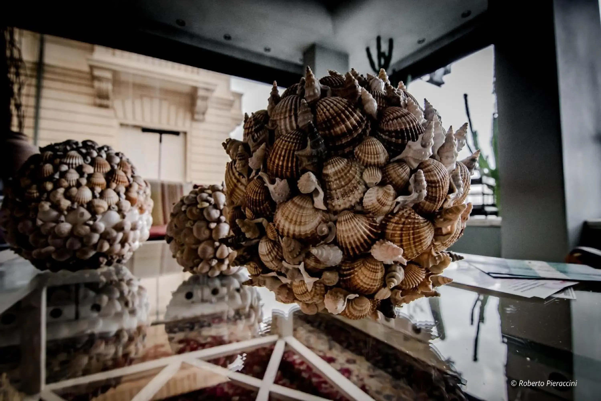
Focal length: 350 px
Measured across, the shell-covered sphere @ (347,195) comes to 230 millimeters.
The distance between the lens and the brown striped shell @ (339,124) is 311 millimeters.
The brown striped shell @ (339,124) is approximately 53 millimeters in width.
